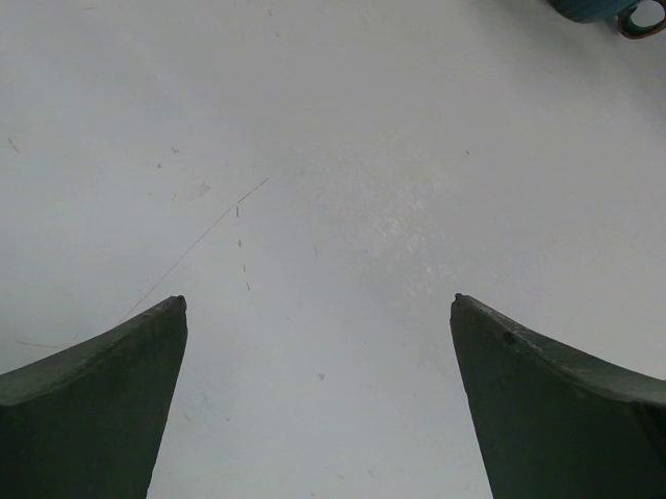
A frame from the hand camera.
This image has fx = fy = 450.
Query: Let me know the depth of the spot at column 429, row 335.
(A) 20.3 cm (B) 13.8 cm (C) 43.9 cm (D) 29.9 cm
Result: D
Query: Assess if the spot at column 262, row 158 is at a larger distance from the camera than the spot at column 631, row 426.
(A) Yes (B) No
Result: A
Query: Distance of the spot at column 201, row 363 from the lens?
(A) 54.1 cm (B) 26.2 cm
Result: B
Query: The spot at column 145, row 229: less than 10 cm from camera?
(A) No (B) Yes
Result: A
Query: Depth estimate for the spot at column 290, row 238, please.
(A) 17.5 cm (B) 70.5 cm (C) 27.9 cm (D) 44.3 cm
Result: C
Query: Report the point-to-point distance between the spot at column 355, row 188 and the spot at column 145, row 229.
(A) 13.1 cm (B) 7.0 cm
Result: A
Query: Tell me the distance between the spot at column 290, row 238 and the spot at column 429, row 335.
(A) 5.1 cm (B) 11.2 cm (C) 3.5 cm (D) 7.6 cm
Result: B
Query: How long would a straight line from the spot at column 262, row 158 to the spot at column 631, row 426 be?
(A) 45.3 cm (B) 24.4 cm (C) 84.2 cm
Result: B
